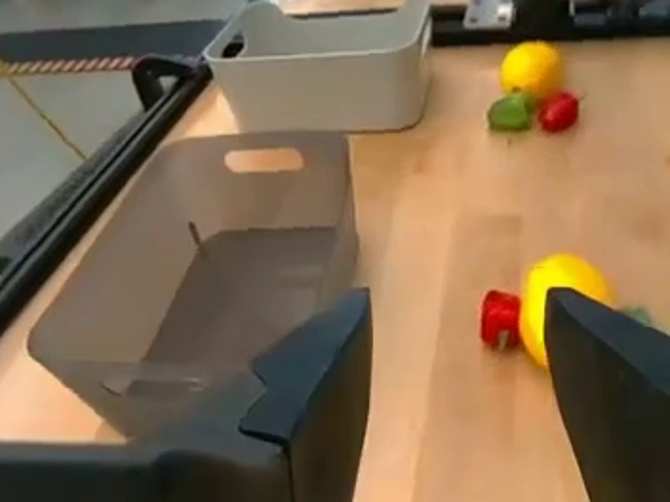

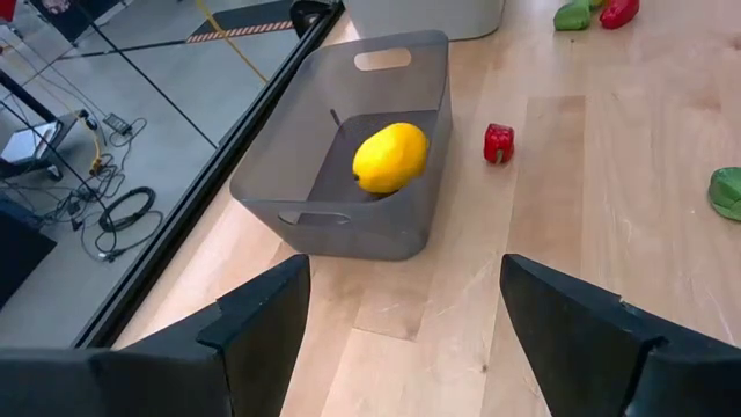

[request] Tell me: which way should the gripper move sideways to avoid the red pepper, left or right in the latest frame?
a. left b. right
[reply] a
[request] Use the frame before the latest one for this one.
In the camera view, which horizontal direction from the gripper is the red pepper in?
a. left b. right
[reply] b
